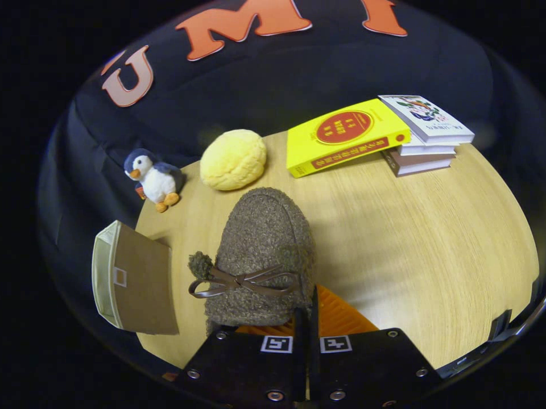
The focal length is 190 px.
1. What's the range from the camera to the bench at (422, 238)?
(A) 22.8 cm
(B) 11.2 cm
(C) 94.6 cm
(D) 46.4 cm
A
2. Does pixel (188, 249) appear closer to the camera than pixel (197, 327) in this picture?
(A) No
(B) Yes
A
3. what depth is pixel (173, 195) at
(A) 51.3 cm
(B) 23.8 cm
A
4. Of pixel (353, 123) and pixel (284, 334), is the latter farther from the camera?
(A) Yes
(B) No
B
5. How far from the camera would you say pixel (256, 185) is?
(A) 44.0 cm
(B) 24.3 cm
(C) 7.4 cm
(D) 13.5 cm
A
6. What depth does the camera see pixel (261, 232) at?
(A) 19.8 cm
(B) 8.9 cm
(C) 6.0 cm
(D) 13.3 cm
D
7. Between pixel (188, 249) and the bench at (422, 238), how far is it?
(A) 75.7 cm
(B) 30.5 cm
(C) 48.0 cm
C
